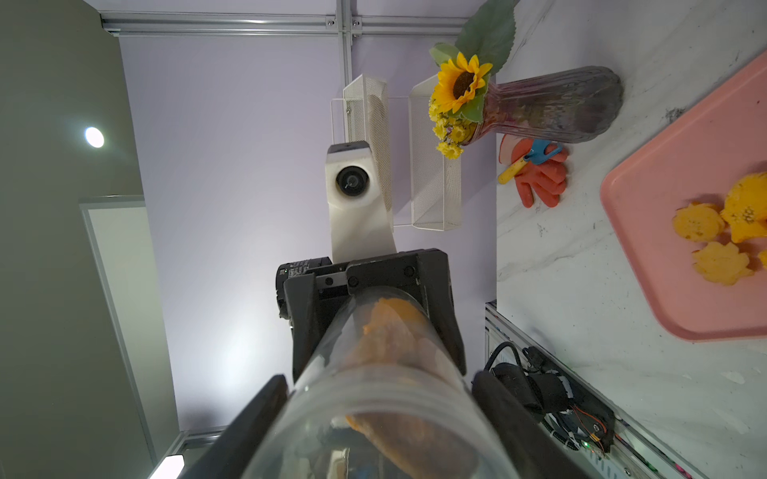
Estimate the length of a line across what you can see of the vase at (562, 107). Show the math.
True size ≈ 20.6 cm
Edges: (481, 122), (622, 97)
Size in the image = √((622 − 481)² + (122 − 97)²) = 143 px
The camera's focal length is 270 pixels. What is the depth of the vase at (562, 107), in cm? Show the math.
Distance from the camera = focal length × true size / size in the image = 270 × 20.6 / 143 = 38.9 cm
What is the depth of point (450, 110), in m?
0.37
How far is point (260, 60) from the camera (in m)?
0.68
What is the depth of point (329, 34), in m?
0.68
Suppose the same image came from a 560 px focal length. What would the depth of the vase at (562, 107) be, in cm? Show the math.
Distance from the camera = focal length × true size / size in the image = 560 × 20.6 / 143 = 80.7 cm
